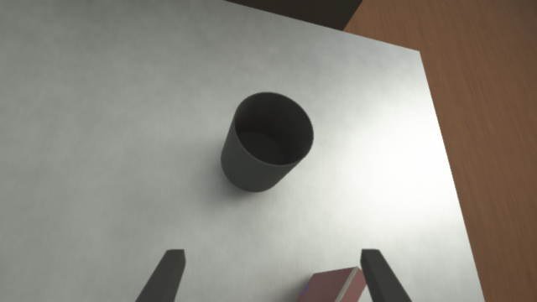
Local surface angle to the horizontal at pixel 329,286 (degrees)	90 degrees
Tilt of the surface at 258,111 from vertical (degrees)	1 degree
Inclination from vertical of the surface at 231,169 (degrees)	1 degree
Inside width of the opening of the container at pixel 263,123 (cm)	7 centimeters
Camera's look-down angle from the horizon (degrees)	60 degrees
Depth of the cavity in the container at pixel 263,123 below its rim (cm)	7 centimeters
